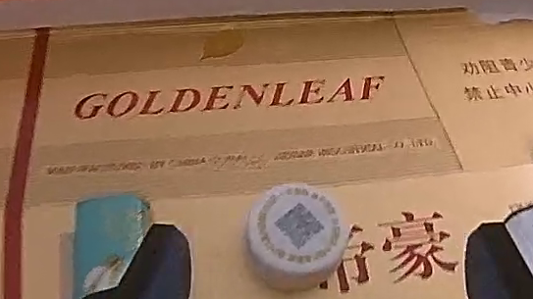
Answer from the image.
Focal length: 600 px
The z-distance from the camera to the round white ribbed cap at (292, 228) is 6.5 inches.
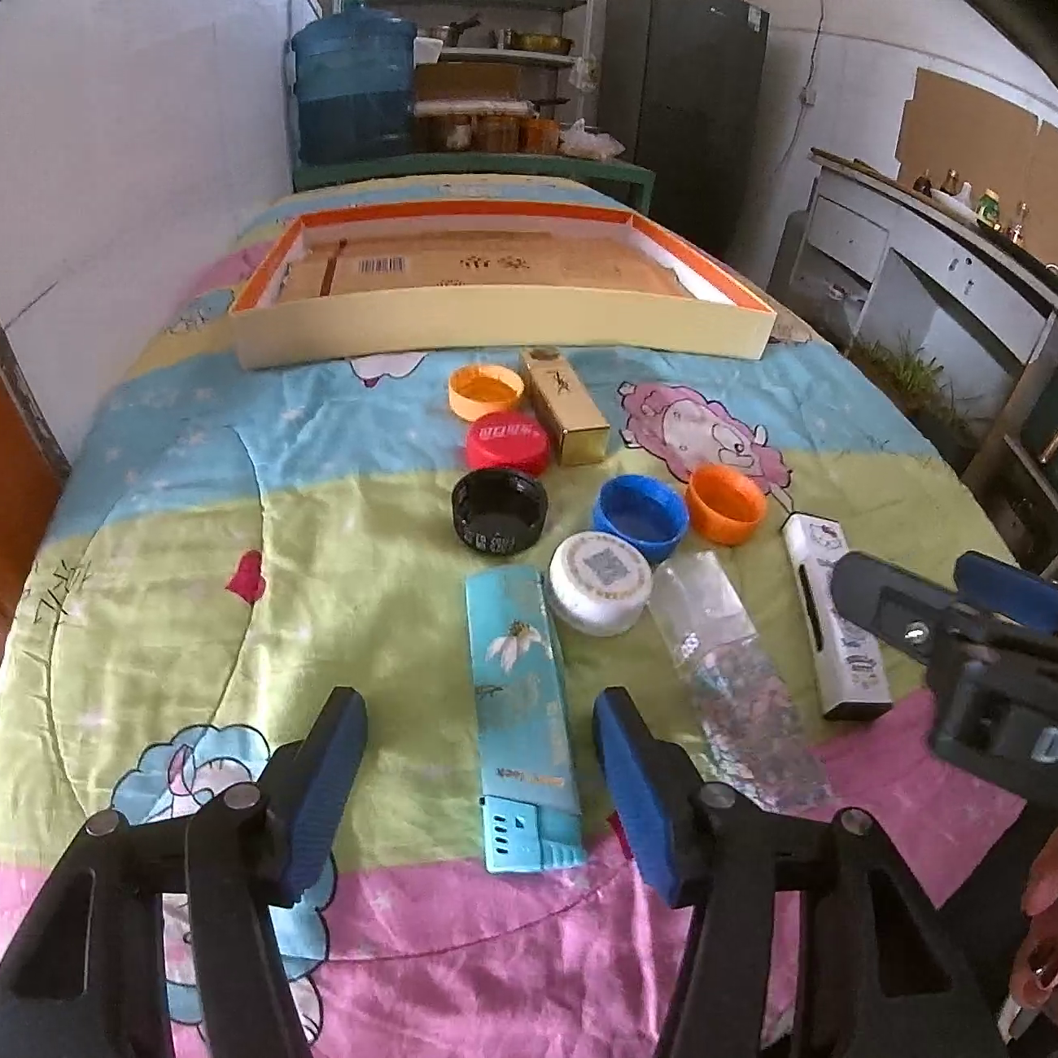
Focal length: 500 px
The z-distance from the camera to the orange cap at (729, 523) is 6.0 inches.
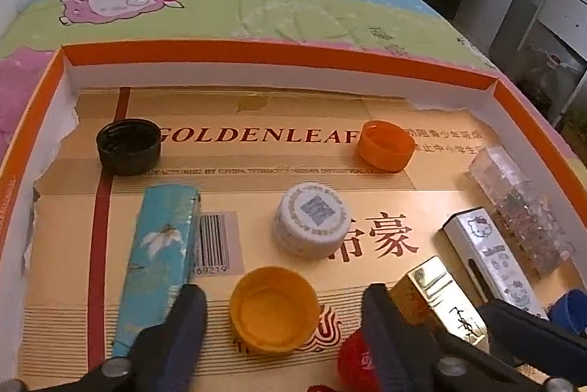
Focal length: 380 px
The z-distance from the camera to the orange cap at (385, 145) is 8.0 inches.
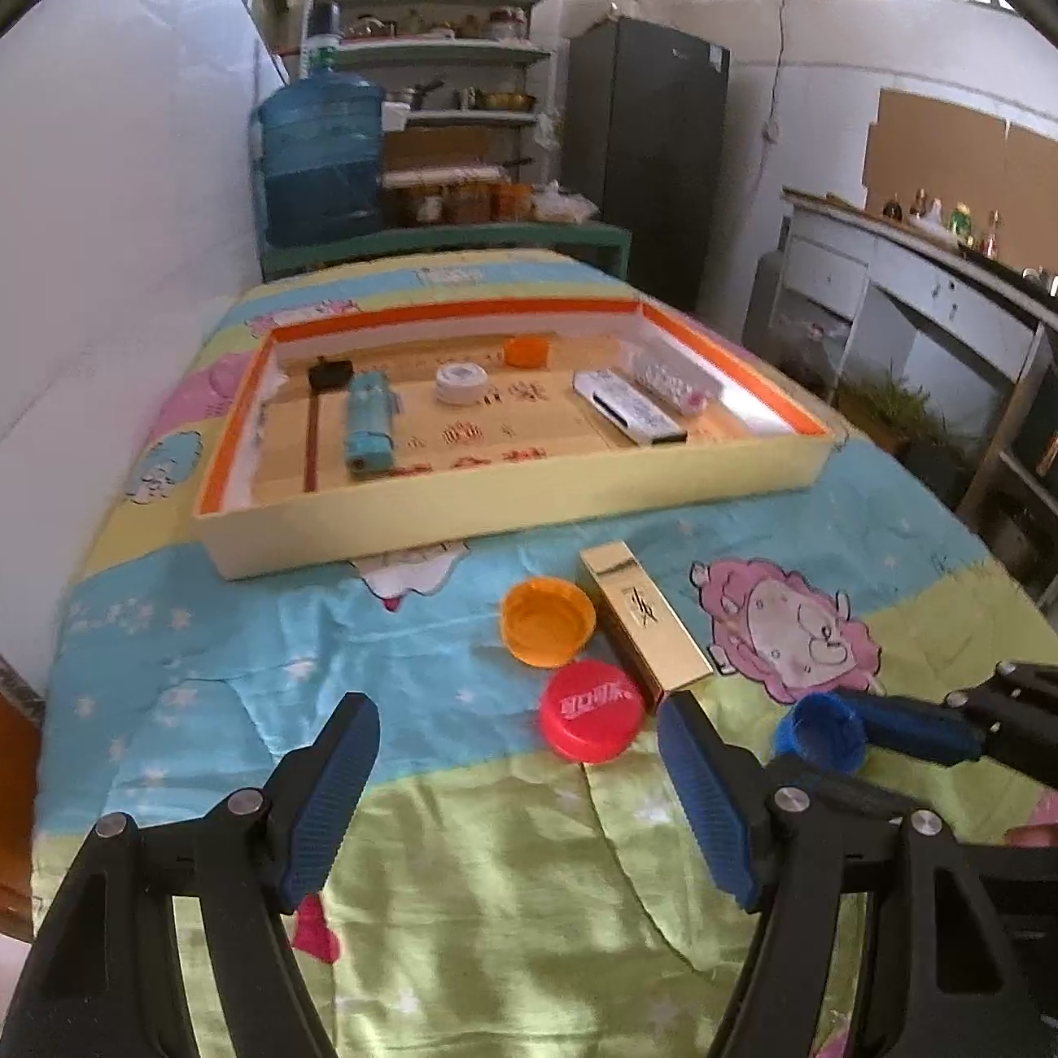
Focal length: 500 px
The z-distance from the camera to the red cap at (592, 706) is 5.4 inches.
